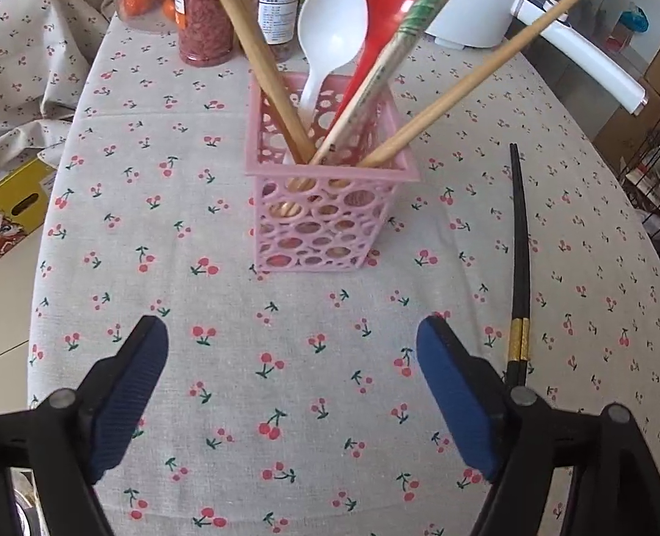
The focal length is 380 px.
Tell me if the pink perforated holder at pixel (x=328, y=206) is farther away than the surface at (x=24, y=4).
no
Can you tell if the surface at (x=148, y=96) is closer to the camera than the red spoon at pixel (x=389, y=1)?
no
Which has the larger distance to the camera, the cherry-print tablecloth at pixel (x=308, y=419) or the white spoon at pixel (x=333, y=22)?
the cherry-print tablecloth
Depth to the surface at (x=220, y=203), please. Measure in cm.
Close to 25.1 centimeters.
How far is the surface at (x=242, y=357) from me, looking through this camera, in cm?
The depth is 20.8 centimeters.
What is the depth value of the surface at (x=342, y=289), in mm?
Its depth is about 239 millimeters.
